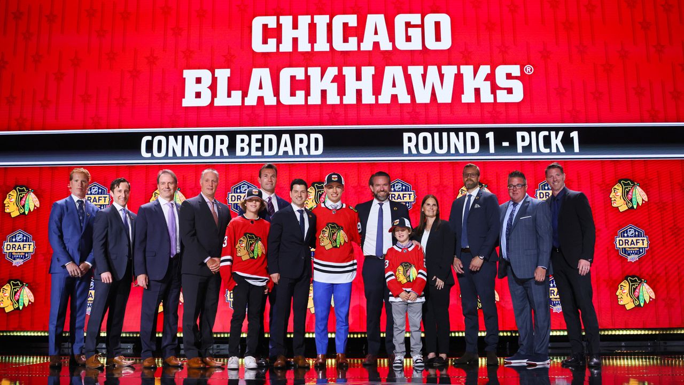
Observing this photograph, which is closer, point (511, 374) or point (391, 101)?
point (511, 374)

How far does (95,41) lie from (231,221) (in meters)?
3.31

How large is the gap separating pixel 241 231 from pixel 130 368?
1428mm

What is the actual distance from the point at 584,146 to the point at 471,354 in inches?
106

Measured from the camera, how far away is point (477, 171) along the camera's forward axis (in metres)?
4.47

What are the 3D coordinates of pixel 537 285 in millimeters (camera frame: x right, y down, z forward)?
(1536, 733, 4270)

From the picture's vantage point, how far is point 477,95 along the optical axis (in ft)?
19.5

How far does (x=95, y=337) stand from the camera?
172 inches

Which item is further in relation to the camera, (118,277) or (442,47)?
(442,47)

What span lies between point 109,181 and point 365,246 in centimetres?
309

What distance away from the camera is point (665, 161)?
5.75 metres

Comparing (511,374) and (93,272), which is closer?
(511,374)

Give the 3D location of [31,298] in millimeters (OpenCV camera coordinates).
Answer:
(-3280, 1116, 5742)

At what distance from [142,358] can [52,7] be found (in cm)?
427

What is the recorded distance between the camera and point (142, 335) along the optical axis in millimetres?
4293

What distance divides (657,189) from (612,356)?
6.18ft

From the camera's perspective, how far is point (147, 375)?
3934mm

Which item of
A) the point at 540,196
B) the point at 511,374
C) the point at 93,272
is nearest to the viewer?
the point at 511,374

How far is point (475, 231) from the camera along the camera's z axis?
4438 mm

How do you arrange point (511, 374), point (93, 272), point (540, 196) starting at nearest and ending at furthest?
point (511, 374)
point (93, 272)
point (540, 196)

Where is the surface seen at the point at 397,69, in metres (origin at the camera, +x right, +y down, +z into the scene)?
(0.61, -1.35, 5.97)

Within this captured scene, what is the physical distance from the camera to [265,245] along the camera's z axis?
168 inches

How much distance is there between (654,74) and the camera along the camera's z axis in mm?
5918
